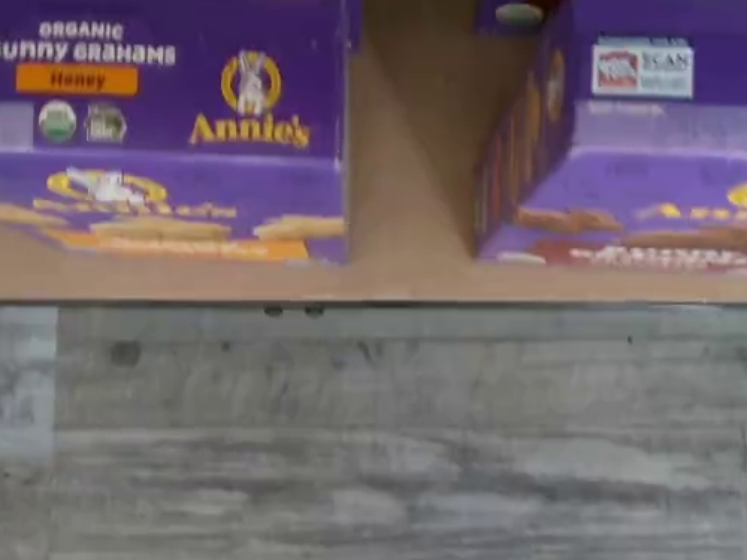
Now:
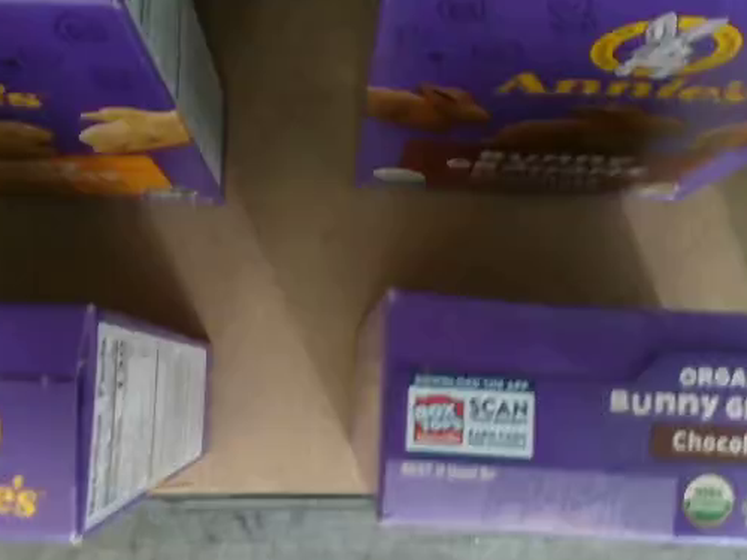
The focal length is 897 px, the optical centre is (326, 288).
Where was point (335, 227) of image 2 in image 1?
[457, 69]
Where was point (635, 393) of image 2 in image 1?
out of view
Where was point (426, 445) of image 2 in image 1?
[608, 89]
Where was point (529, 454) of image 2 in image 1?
[690, 94]
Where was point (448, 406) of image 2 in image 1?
[625, 60]
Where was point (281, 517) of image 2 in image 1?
[399, 347]
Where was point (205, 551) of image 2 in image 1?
[332, 376]
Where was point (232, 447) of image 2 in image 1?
[368, 260]
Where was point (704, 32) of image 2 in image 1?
out of view
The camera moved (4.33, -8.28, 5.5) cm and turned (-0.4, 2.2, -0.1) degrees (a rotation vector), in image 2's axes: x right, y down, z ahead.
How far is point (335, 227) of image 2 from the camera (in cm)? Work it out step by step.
In image 1: (457, 69)
Lens distortion: small
With the camera's turn undone = (457, 69) rotated by (0.4, -2.2, 0.1) degrees = (423, 64)
Shift in y = 64 - 227 = -163 px
Pixels from centre = 64 - 288 = -224 px
Depth = (focal length * move down - pixels from centre * move ahead) / shift = (897 * (-8.28) - (-224) * 5.5) / (-163) = (-7427.16 - (-1232)) / (-163) = -6195.16 / (-163) = 38.0 cm
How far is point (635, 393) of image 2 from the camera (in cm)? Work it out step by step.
In image 1: out of view, so can't triangulate
Depth ~ 17.8 cm
